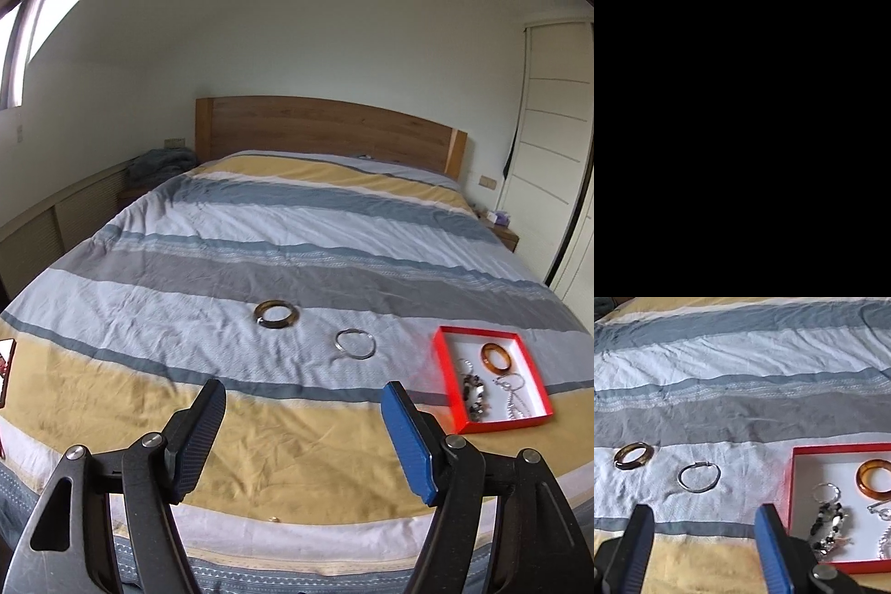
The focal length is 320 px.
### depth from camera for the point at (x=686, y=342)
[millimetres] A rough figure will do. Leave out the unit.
1040

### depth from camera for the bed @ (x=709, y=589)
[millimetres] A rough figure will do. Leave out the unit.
362

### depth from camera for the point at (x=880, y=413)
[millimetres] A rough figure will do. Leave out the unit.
594

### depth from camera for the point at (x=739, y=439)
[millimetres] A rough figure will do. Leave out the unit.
585

